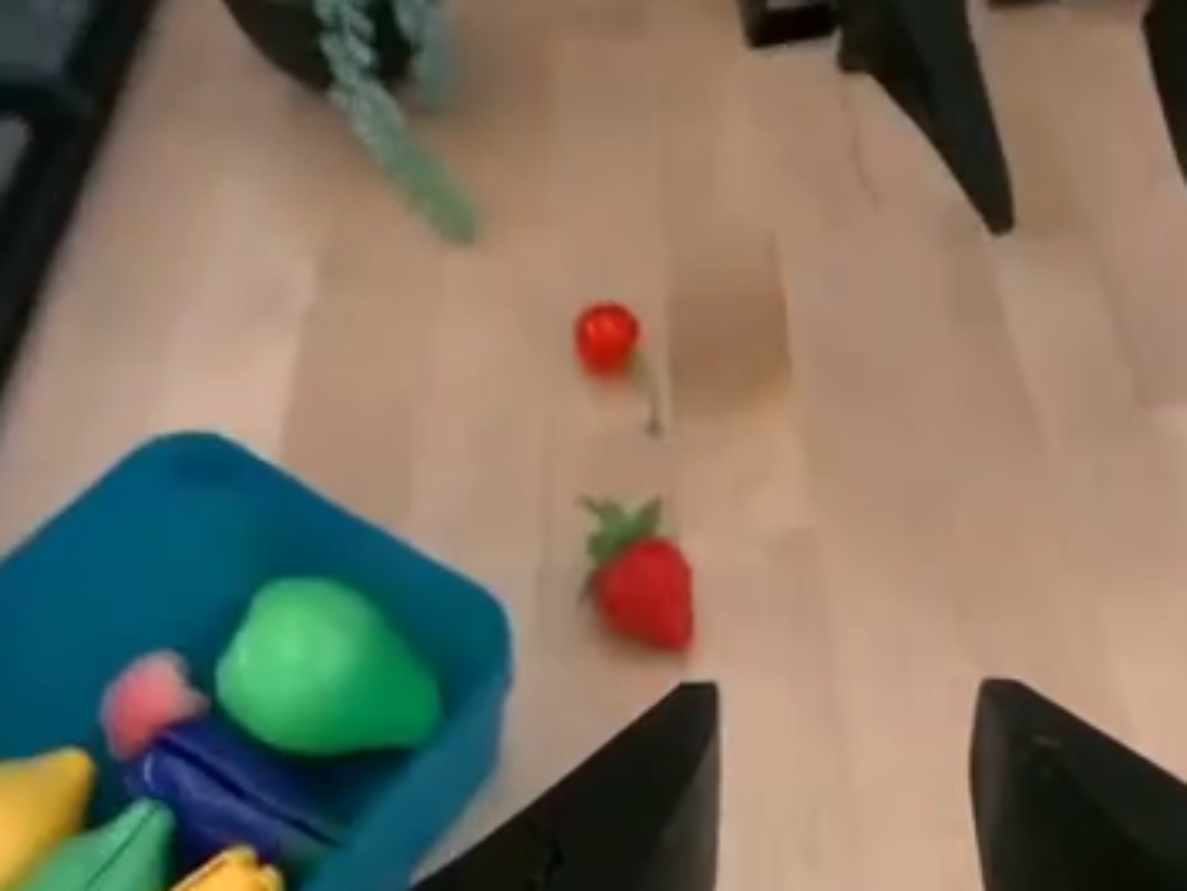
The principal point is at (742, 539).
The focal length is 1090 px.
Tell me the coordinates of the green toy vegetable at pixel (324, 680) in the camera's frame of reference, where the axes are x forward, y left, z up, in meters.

[0.288, 0.111, -0.037]

